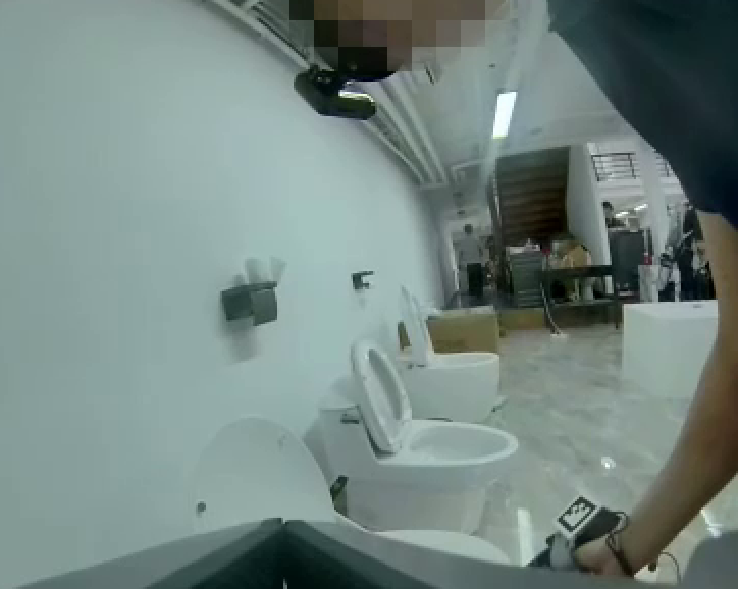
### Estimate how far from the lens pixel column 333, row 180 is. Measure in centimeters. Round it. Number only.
202

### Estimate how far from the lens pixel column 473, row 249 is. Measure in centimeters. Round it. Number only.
552

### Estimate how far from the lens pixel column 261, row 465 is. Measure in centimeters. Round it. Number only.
52

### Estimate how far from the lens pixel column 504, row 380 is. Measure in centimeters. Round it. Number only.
273

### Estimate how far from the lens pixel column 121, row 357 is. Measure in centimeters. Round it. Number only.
56

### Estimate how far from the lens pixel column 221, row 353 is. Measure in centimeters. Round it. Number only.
87

